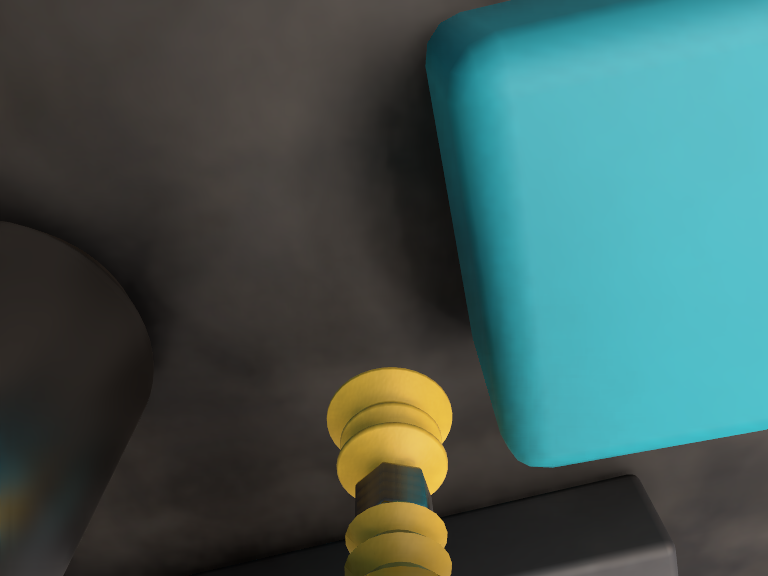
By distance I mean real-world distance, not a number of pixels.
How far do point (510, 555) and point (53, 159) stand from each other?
151 mm

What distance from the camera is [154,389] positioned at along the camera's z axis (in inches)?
6.40

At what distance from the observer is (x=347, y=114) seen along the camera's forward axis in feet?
0.43

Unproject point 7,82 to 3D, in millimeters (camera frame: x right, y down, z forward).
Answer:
(-77, -42, 125)

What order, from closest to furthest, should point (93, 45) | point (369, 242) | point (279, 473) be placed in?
point (93, 45), point (369, 242), point (279, 473)

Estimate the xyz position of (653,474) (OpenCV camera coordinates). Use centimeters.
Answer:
(8.0, 5.5, 18.3)

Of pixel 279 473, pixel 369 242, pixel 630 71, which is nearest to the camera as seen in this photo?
pixel 630 71

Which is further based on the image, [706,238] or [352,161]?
[352,161]

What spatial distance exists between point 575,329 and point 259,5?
8.6 centimetres

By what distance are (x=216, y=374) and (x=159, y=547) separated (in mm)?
70

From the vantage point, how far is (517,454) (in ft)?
0.38

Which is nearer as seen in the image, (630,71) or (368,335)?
(630,71)

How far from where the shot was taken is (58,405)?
0.341 feet

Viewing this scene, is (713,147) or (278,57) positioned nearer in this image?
(713,147)

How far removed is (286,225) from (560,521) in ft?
0.37

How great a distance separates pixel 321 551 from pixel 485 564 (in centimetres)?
5.1

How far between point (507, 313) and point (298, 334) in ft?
0.23

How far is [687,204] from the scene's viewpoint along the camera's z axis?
89 millimetres

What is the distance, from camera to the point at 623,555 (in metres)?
0.16

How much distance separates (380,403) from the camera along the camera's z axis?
112 millimetres

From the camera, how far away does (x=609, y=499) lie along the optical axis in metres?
0.17

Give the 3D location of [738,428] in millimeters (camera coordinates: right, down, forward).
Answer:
(63, 25, 110)

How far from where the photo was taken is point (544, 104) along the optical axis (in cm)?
8.1
